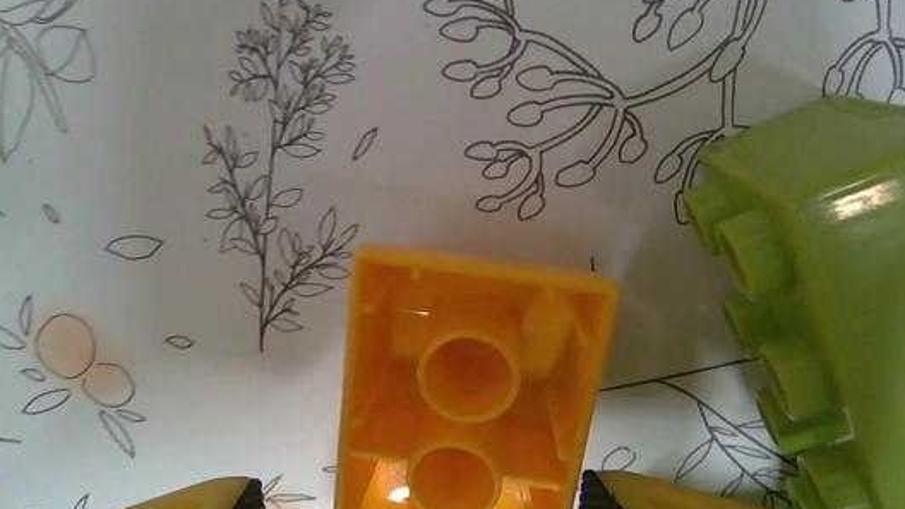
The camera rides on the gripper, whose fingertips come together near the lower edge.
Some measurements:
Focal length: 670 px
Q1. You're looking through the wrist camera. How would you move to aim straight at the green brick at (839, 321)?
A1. right by 1.6 inches; up by 1.5 inches

